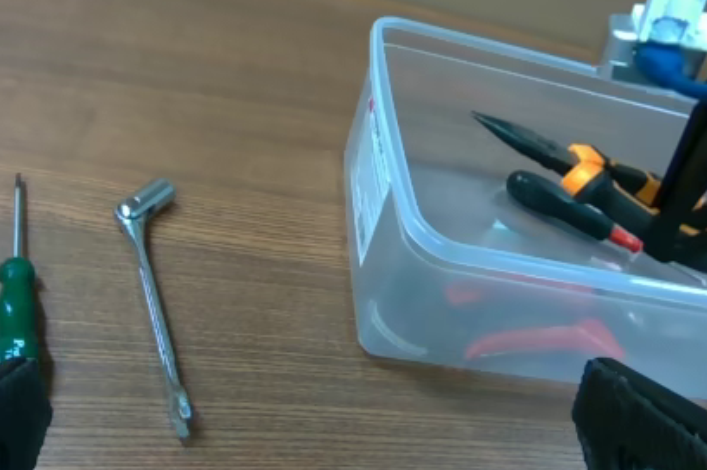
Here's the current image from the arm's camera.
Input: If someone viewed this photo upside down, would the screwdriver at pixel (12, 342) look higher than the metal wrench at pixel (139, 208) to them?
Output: yes
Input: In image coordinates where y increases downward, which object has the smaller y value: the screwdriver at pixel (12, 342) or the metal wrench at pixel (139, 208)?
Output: the metal wrench
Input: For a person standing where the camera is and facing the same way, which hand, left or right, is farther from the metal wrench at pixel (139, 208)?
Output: right
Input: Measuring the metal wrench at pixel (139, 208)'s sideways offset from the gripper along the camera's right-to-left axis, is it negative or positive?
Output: positive
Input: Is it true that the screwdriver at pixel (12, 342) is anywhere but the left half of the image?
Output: no
